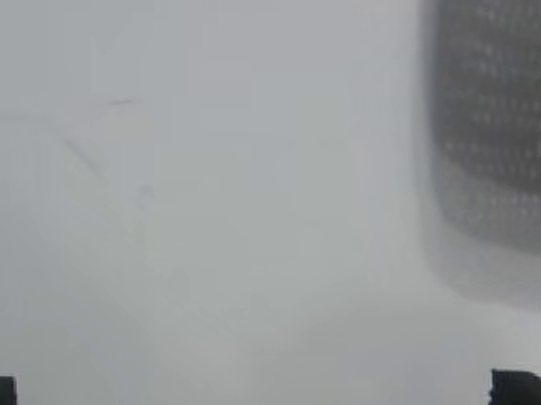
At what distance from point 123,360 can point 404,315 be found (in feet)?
0.459

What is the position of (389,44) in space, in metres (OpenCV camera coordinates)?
(0.058, -0.077, 0.389)

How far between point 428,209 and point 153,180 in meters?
0.136

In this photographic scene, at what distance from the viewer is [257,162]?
38.4 centimetres

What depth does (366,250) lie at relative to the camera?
0.385 meters

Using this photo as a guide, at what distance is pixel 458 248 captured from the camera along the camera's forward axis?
1.271 feet

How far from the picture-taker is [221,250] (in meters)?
0.381

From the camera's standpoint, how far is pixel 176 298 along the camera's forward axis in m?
0.379

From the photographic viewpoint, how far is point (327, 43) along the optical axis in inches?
15.25

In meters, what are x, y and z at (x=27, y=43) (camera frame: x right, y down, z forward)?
(-0.117, -0.076, 0.380)

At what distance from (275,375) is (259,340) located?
0.019 metres

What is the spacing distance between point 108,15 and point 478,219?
8.12 inches

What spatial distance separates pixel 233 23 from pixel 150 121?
0.205 ft

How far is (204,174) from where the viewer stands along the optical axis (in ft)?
1.253

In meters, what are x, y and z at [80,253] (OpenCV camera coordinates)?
(-0.092, 0.025, 0.378)

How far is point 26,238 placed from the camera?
376 millimetres

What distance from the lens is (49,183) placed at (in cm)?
37.8

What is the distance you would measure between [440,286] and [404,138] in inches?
2.97
